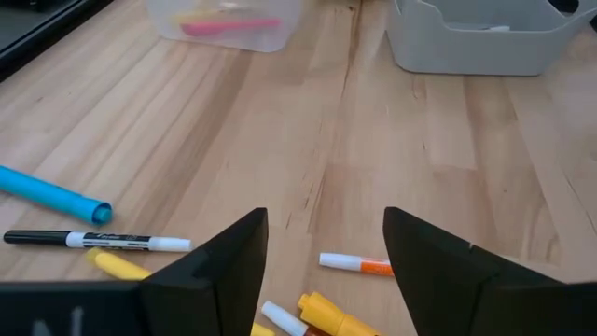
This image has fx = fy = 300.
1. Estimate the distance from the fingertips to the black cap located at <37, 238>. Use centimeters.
22.9
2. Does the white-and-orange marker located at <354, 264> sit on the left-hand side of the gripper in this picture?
no
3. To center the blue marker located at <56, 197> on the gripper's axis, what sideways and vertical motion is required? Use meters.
left by 0.198; down by 0.042
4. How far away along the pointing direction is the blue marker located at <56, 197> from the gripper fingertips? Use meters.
0.111
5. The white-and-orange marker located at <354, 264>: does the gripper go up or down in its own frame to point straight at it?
down
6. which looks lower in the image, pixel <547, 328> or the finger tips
pixel <547, 328>
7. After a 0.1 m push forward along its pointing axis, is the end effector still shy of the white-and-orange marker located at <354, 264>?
no
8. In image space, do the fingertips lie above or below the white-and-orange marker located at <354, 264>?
above
